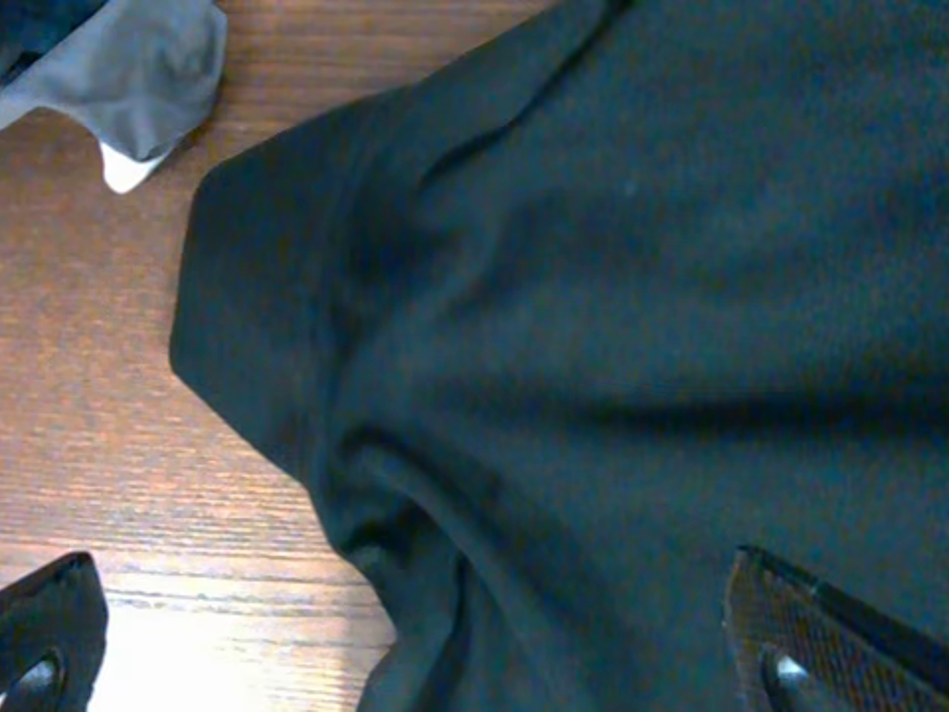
### Which side would I find the black T-shirt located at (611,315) on relative to my fingers, left or right? Return JSON.
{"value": "right"}

### how far forward must the claw go to be level with the black T-shirt
In centimeters, please. Return JSON.
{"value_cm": 11.8}

